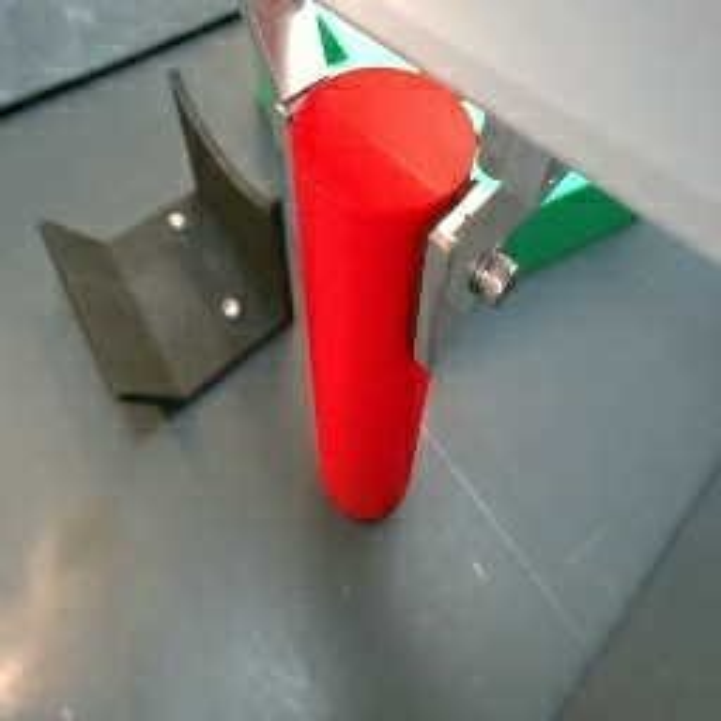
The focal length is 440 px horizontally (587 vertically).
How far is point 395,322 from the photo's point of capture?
5.23 inches

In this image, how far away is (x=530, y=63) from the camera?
69 millimetres

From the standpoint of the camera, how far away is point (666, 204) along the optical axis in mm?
63

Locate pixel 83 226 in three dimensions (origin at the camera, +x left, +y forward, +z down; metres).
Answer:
(0.195, 0.316, -0.073)

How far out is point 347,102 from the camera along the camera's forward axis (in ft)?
0.414

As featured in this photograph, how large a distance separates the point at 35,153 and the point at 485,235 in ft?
1.280

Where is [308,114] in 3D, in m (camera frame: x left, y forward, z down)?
(0.012, 0.124, -0.052)

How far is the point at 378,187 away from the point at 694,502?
9.18 inches

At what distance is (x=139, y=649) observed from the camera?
0.652 feet

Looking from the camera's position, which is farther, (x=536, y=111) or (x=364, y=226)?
(x=364, y=226)

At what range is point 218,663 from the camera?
19.7 cm

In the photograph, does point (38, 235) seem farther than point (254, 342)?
Yes

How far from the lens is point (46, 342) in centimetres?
27.1

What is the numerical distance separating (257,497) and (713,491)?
0.781 ft

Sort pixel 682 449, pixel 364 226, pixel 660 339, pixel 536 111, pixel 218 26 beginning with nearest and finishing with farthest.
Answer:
pixel 536 111 < pixel 364 226 < pixel 682 449 < pixel 660 339 < pixel 218 26

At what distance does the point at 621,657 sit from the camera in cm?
18.8

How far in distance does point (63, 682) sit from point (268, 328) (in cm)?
16.4

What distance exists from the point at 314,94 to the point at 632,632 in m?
0.213

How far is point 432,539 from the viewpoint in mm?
223

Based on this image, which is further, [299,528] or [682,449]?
[682,449]

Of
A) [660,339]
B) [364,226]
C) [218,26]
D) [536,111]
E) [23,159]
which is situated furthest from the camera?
[218,26]

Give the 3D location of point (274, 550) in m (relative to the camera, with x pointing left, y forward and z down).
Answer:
(0.039, 0.219, 0.071)

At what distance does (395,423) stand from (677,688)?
13.4 cm
